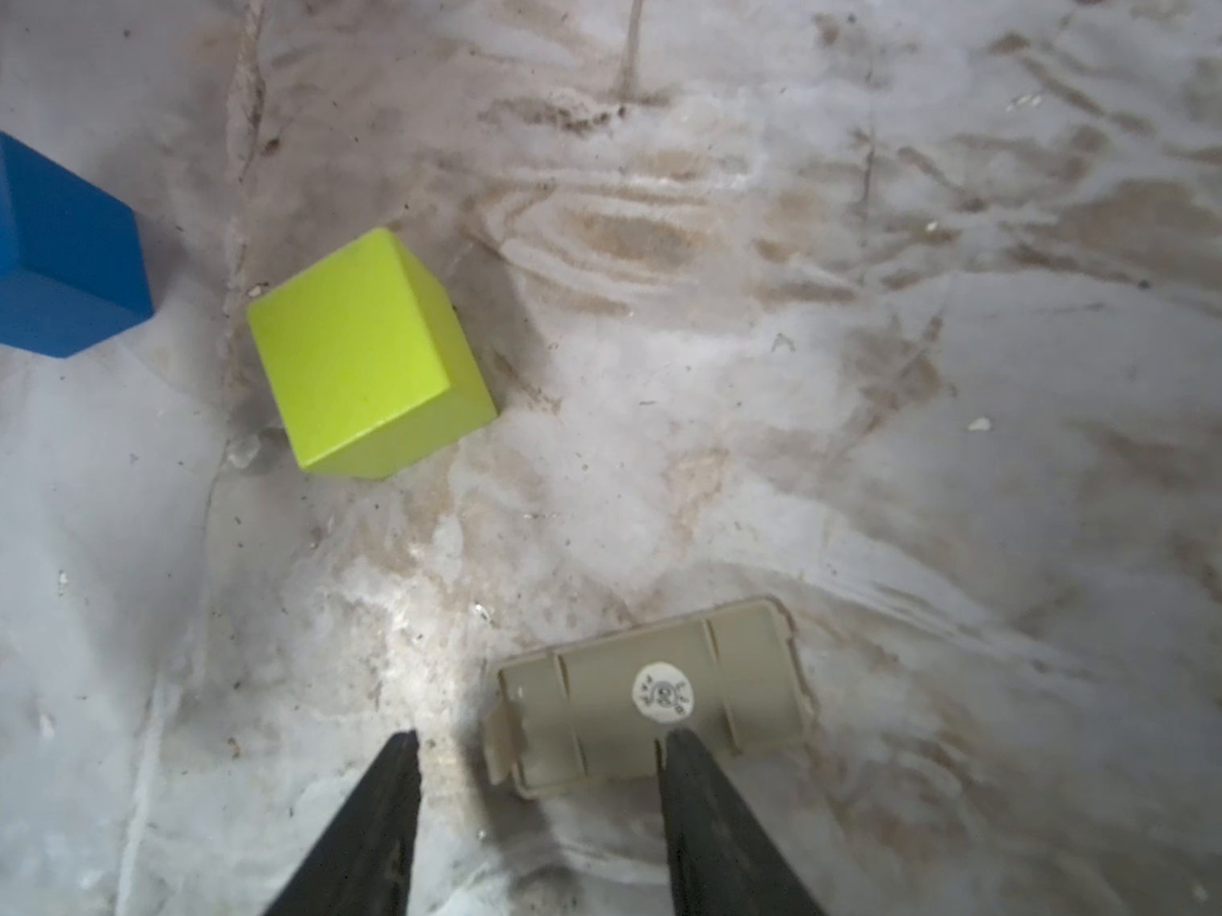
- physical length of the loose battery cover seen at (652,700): 6 cm.
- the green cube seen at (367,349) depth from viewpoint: 9 cm.
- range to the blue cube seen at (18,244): 11 cm.
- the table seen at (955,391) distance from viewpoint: 10 cm.
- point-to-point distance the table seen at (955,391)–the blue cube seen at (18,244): 18 cm.
